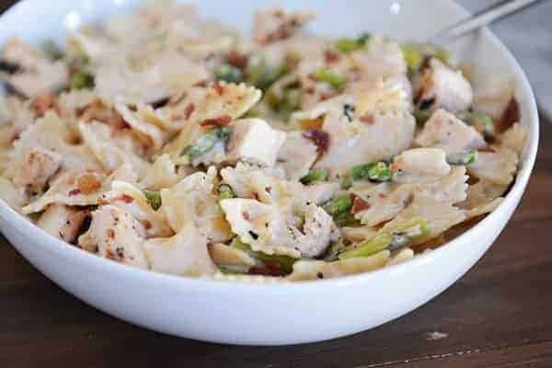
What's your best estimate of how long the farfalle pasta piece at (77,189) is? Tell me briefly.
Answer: Best guess, 4.2 cm.
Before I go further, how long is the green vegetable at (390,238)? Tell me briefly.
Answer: Best guess, 3.3 cm.
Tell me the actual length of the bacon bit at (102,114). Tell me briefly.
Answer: around 2.1 cm
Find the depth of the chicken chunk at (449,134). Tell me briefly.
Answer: Depth: 48.1 cm.
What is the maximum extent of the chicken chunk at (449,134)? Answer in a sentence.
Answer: It's about 2.5 cm long.
